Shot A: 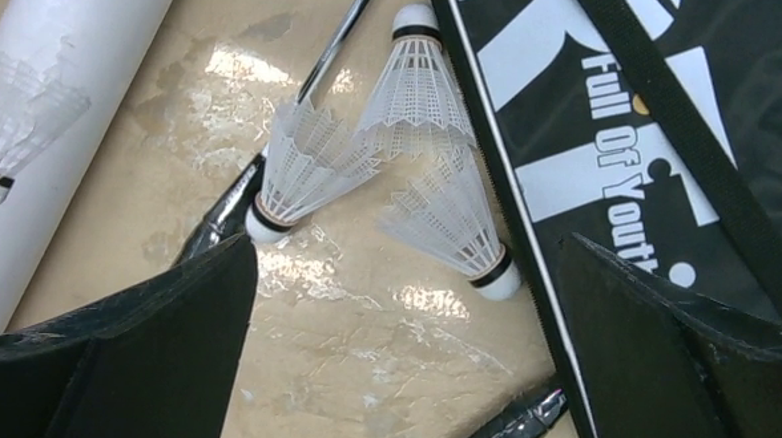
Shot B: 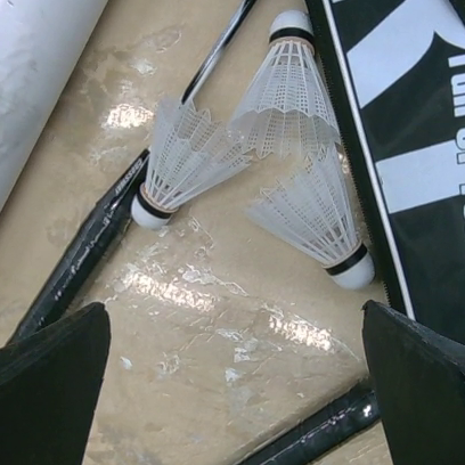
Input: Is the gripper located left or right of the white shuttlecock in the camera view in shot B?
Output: left
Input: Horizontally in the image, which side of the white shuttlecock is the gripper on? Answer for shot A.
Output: right
